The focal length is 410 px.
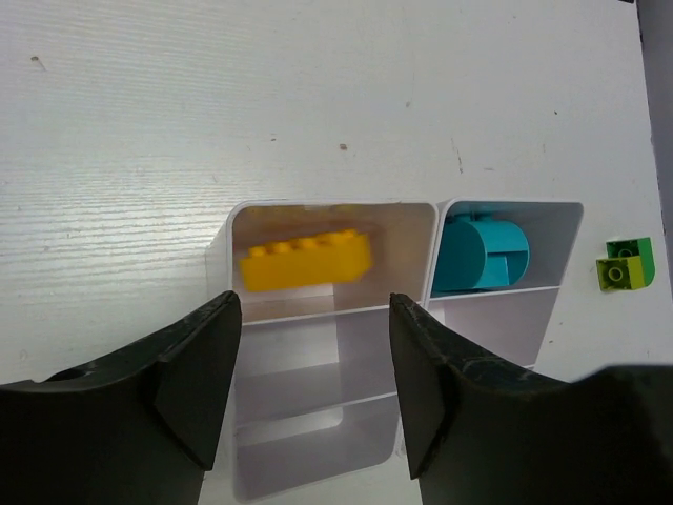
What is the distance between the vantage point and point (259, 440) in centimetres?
28.3

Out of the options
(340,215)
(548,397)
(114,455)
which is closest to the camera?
(548,397)

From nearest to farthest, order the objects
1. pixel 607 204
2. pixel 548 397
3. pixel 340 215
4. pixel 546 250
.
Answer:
pixel 548 397
pixel 340 215
pixel 546 250
pixel 607 204

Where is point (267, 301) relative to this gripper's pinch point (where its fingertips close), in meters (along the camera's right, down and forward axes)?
(-0.037, 0.015, 0.140)

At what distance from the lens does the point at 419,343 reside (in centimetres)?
9.9

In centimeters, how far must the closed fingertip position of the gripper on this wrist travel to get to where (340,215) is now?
5.7

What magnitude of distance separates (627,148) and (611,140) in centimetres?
2.6

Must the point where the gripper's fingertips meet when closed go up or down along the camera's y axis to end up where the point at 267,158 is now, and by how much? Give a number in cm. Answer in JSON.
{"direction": "up", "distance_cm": 8.8}

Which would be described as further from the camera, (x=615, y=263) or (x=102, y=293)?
(x=615, y=263)

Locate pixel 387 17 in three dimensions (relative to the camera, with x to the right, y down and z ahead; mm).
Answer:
(50, -201, 345)

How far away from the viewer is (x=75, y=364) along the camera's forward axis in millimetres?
249

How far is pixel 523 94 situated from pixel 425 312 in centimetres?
36.3

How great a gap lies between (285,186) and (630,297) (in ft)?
1.27

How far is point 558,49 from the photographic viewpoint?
0.42 meters

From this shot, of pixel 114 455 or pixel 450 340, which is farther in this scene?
pixel 450 340

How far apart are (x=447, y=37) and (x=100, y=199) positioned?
31.6 cm

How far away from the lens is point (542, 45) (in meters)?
0.41

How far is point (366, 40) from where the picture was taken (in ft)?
1.10

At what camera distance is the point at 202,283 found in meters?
0.28

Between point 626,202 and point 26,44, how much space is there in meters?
0.55

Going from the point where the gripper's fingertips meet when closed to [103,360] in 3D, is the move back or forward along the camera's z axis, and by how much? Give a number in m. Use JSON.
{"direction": "back", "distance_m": 0.065}

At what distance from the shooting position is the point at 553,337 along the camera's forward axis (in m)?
0.39

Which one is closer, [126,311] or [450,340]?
[450,340]

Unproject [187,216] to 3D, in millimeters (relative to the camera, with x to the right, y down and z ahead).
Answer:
(-95, -27, 278)

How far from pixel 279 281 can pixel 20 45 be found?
8.54 inches

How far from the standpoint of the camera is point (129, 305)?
0.26 meters

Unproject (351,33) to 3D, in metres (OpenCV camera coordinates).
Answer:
(0.019, -0.181, 0.331)
